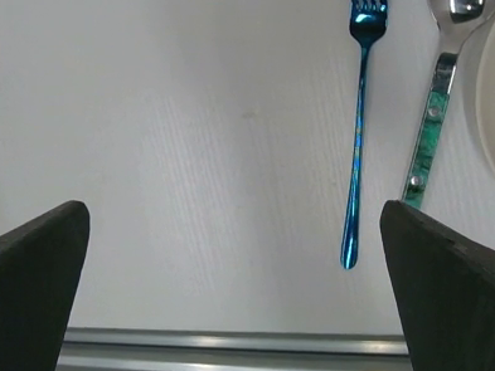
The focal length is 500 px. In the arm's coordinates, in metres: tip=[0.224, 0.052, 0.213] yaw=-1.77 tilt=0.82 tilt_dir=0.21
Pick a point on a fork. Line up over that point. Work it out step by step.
Fork: pixel (359, 111)
Spot straight below the gripper: (352, 132)
Gap right in the picture ~ 0.005 m
Gap up in the picture ~ 0.015 m
Picture right, in the arm's axes = (cos(yaw), sin(yaw)) = (cos(-1.77), sin(-1.77)) = (-0.198, -0.980)
Picture up, in the arm's axes = (-sin(yaw), cos(yaw)) = (0.980, -0.198)
Move = gap right * picture right + gap up * picture up = 0.005 * (-0.198, -0.980) + 0.015 * (0.980, -0.198) = (0.014, -0.008) m
Goal = tip + move = (0.224, 0.052) + (0.014, -0.008) = (0.238, 0.044) m
Length of the move = sqrt(0.014**2 + (-0.008)**2) = 0.016 m
Lined up before the move (within 0.02 m)? 0.016 < 0.02, so yes
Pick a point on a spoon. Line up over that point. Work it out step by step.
Spoon: pixel (449, 48)
Spot straight below the gripper: (352, 132)
Gap right in the picture ~ 0.058 m
Gap up in the picture ~ 0.056 m
Picture right, in the arm's axes = (cos(yaw), sin(yaw)) = (cos(-1.77), sin(-1.77)) = (-0.198, -0.980)
Picture up, in the arm's axes = (-sin(yaw), cos(yaw)) = (0.980, -0.198)
Move = gap right * picture right + gap up * picture up = 0.058 * (-0.198, -0.980) + 0.056 * (0.980, -0.198) = (0.043, -0.068) m
Goal = tip + move = (0.224, 0.052) + (0.043, -0.068) = (0.267, -0.016) m
Length of the move = sqrt(0.043**2 + (-0.068)**2) = 0.080 m
Lined up before the move (within 0.02 m)? 0.080 >= 0.02, so no
